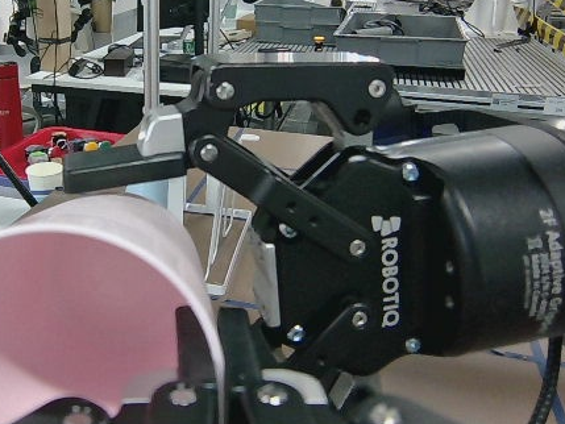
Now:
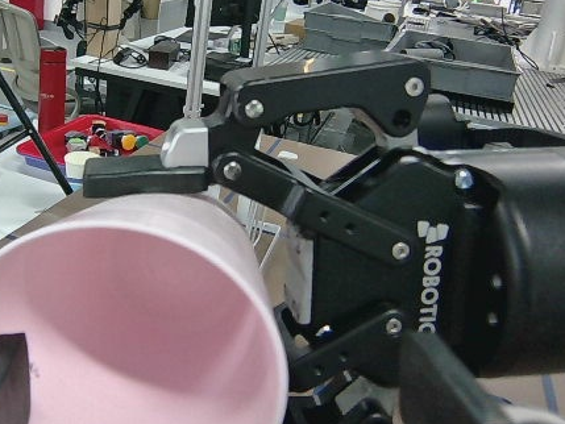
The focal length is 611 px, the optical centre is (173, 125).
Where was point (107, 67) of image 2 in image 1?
[63, 80]
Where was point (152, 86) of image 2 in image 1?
[110, 94]
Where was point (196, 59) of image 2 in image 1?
[150, 60]
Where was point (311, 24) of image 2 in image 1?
[261, 16]
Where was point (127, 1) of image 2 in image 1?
[76, 14]
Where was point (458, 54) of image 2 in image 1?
[407, 29]
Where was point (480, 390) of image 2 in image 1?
on the gripper
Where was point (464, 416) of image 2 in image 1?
on the gripper
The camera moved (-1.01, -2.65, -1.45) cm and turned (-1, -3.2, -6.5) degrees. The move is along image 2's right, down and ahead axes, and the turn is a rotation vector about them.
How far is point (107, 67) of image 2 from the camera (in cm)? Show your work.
Match in image 1: (63, 80)
Lens distortion: small
With the camera's turn undone = (63, 80) rotated by (1, 3.2, 6.5) degrees = (104, 60)
Disparity in y = 60 - 67 = -7 px, too small to triangulate
Depth by eye: about 226.3 cm
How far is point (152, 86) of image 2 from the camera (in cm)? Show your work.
Match in image 1: (110, 94)
Lens distortion: small
With the camera's turn undone = (110, 94) rotated by (1, 3.2, 6.5) degrees = (149, 78)
Disparity in y = 78 - 86 = -8 px, too small to triangulate
Depth by eye: about 216.6 cm
